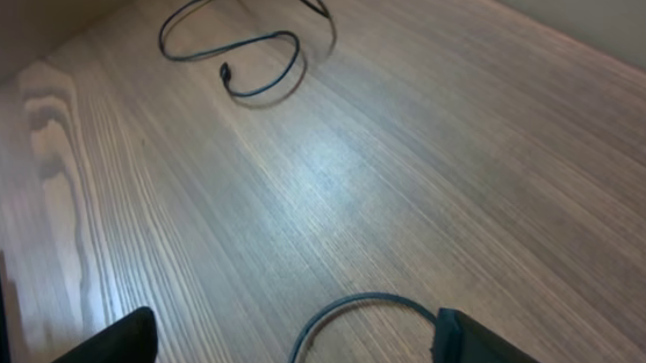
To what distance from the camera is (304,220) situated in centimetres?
40.5

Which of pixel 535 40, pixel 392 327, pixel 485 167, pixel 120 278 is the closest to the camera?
pixel 392 327

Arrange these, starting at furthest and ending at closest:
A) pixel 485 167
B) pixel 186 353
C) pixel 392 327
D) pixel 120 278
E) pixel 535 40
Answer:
pixel 535 40 → pixel 120 278 → pixel 485 167 → pixel 186 353 → pixel 392 327

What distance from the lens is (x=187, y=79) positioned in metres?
0.57

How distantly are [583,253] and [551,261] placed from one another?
0.089ft

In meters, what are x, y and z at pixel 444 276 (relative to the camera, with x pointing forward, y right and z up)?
(0.348, 0.110, -0.087)

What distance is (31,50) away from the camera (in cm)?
69.4

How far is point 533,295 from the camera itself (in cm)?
32.5

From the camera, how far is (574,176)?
369mm

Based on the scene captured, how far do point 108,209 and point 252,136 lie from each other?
0.21 metres

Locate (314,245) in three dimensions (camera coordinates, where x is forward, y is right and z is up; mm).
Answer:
(389, -9, -66)

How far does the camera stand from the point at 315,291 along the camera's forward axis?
0.36m

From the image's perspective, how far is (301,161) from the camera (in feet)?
1.46

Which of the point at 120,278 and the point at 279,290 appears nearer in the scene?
the point at 279,290

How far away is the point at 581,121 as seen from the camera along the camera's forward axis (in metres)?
0.40

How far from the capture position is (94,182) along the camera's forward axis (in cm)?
50.4

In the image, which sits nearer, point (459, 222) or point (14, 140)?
point (459, 222)

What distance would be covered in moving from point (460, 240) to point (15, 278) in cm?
53.3

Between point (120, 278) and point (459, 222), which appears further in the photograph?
point (120, 278)

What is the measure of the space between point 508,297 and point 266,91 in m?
0.38

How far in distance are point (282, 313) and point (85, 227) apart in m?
0.30

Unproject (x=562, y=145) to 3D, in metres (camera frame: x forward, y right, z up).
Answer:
(0.388, 0.239, 0.036)

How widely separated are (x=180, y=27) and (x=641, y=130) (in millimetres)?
653
